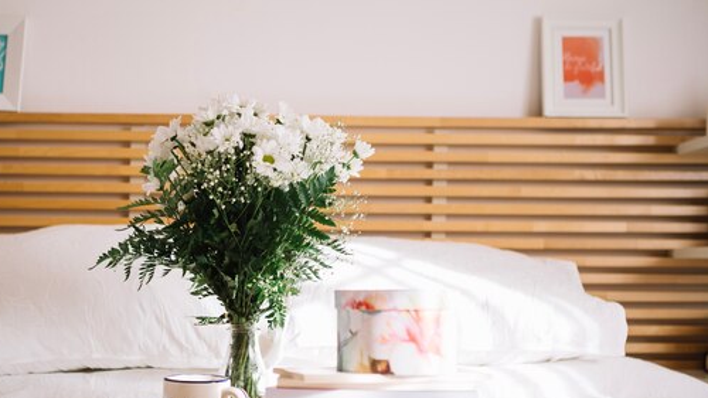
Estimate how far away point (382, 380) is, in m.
0.858
